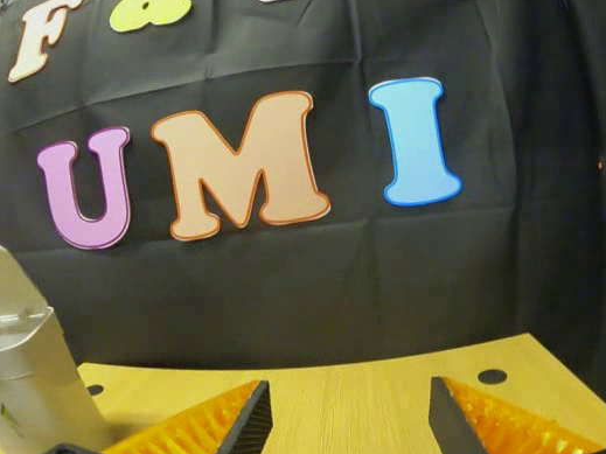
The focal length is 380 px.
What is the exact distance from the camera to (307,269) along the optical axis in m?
0.78

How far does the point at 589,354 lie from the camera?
0.76 metres

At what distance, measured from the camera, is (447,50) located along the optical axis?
71.5cm

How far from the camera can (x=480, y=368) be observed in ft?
2.15

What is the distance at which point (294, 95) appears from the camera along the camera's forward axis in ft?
2.45

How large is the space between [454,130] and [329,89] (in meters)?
0.27

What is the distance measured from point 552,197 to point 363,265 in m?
0.47

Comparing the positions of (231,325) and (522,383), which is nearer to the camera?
(522,383)

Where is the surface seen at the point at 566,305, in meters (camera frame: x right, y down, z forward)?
(0.632, 0.207, 0.750)

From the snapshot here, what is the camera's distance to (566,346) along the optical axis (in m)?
0.76

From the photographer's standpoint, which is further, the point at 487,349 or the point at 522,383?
the point at 487,349

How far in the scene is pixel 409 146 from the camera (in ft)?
2.42

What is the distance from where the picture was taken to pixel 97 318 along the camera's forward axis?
840 mm

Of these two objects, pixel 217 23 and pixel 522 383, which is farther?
pixel 217 23

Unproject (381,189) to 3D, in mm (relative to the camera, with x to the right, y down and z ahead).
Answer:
(155, -87, 751)

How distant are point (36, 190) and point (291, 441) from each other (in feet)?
2.89

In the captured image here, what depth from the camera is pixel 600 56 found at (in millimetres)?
638

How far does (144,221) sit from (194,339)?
32.0 cm

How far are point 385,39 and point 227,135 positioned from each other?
16.11 inches

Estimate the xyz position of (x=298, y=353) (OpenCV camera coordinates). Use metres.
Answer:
(-0.014, 0.313, 0.807)

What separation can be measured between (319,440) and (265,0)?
3.304 ft
